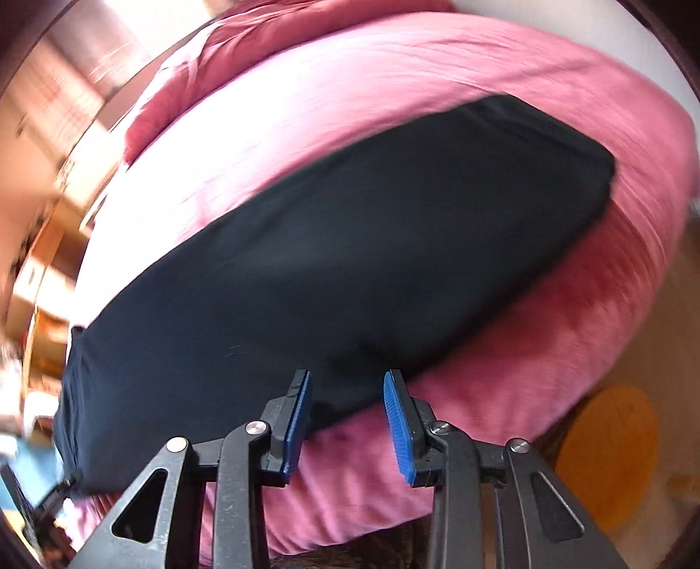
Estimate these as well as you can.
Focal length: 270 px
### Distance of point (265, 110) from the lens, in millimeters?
321

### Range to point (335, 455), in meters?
0.127

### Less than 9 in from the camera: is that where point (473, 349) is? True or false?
True.

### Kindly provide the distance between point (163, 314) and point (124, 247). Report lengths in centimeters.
28.6

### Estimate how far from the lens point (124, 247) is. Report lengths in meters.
0.327

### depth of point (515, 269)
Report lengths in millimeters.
121

